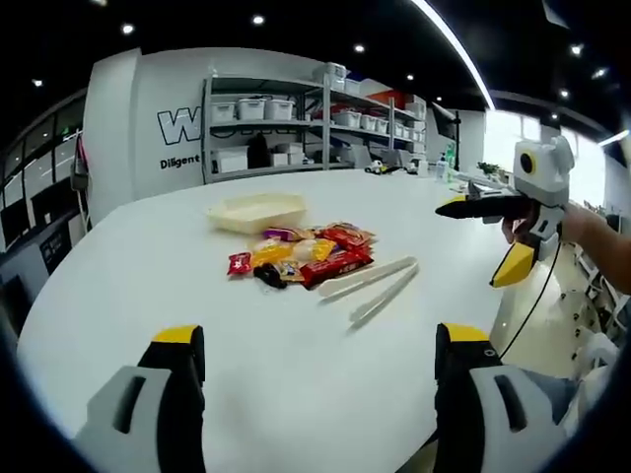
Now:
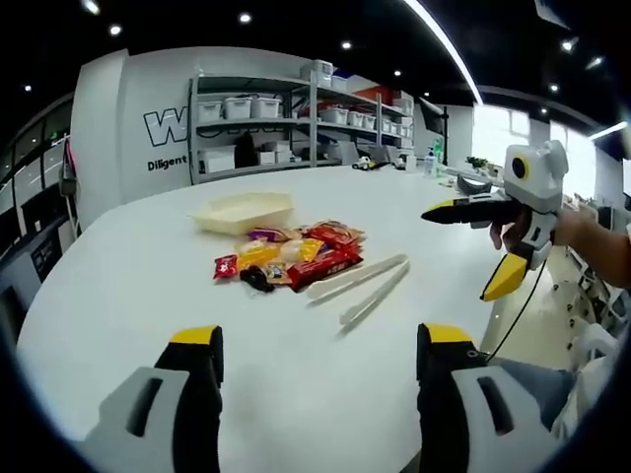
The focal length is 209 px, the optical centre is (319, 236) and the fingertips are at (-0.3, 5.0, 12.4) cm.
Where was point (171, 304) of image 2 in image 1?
[183, 299]
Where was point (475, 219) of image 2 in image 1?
[487, 214]
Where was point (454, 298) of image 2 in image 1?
[462, 300]
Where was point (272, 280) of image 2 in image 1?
[285, 277]
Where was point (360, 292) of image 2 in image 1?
[370, 291]
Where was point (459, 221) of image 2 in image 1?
[472, 216]
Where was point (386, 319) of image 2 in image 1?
[396, 318]
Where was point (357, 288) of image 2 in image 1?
[367, 287]
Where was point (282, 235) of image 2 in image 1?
[295, 234]
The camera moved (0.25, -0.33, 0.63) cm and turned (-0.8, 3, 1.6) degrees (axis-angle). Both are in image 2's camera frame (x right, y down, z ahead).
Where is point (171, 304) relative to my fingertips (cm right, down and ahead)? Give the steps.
Match in image 1: (183, 299)
Lens distortion: too large to triangulate
Depth by eye ≈ 17.4 cm
Right of the camera ≈ -16.1 cm
Down from the camera ≈ 7.5 cm
Offset = (right, down, depth) − fingertips = (-16.1, 7.5, 17.4) − (-0.3, 5.0, 12.4) = (-15.8, 2.5, 5.0) cm
Between the fingers? no
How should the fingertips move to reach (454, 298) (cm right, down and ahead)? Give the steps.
Match in image 1: (462, 300)
Lens distortion: too large to triangulate
Depth by eye ≈ 18.8 cm
Right of the camera ≈ 14.9 cm
Down from the camera ≈ 6.9 cm
Offset = (right, down, depth) − fingertips = (14.9, 6.9, 18.8) − (-0.3, 5.0, 12.4) = (15.2, 1.9, 6.4) cm
Between the fingers? no
